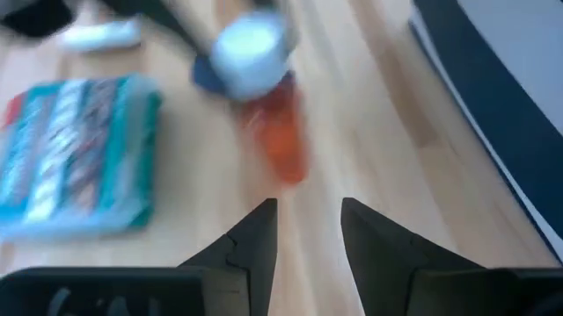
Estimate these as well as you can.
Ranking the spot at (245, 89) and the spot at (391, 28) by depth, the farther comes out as the spot at (391, 28).
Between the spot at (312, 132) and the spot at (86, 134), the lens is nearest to the spot at (86, 134).
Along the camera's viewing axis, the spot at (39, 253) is 25.4 centimeters out.
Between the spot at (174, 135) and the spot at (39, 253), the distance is 15.9 centimeters.
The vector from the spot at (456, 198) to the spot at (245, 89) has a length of 23.7 centimeters.
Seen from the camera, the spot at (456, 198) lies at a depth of 26.7 centimeters.
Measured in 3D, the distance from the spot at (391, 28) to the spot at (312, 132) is 18.3 centimeters.
